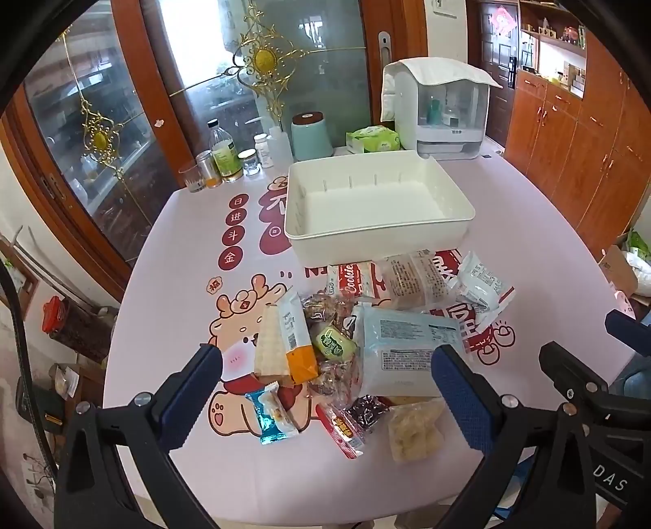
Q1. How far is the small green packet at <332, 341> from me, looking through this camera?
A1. 32.0 cm.

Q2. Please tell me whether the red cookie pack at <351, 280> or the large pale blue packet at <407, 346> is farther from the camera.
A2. The red cookie pack.

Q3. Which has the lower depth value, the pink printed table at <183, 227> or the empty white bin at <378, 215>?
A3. The empty white bin.

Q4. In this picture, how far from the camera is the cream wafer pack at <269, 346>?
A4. 33.3 cm.

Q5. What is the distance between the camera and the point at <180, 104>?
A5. 51.4 cm.

